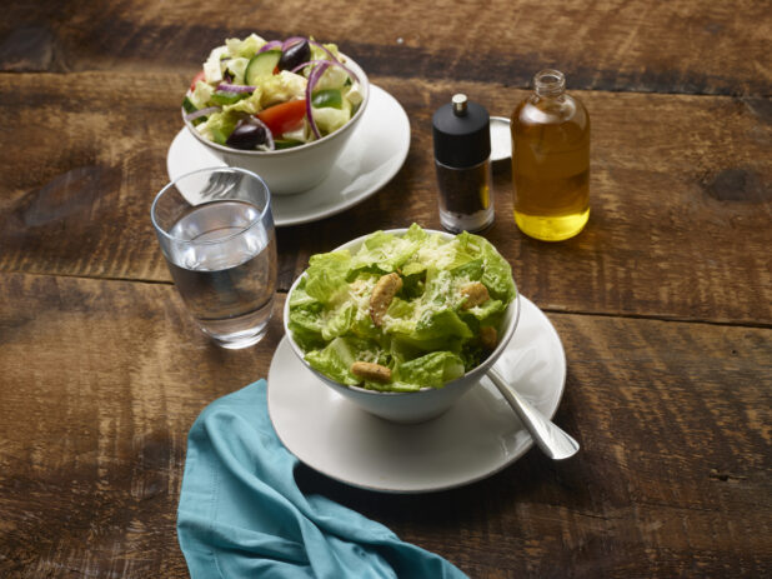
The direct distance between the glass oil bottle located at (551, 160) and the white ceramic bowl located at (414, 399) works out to 26 centimetres.
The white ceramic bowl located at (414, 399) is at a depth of 84 centimetres.
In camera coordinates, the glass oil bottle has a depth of 101 centimetres.
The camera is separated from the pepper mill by 102 centimetres.
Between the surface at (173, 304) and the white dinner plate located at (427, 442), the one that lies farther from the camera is the surface at (173, 304).
